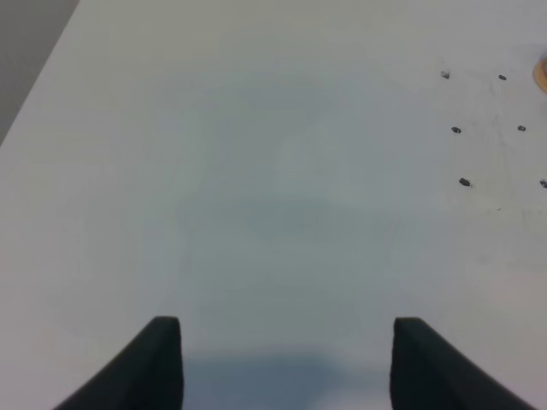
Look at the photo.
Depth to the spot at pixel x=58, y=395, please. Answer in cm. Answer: about 27.6 centimeters
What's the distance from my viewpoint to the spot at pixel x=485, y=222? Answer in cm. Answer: about 36.1 centimeters
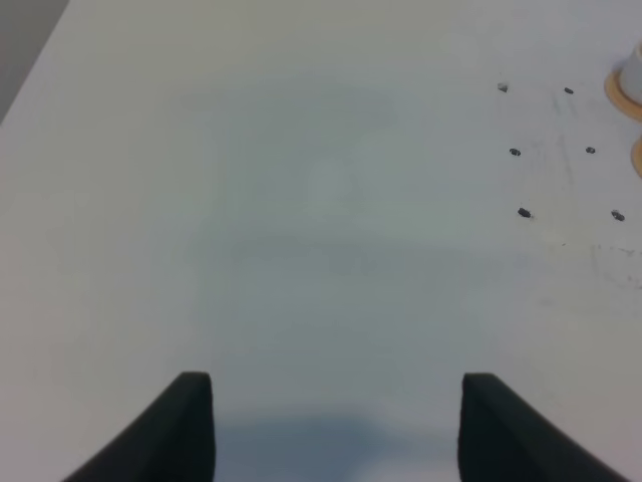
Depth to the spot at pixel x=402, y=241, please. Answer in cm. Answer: about 36.5 centimeters
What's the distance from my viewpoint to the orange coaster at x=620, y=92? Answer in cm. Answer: about 46.1 centimeters
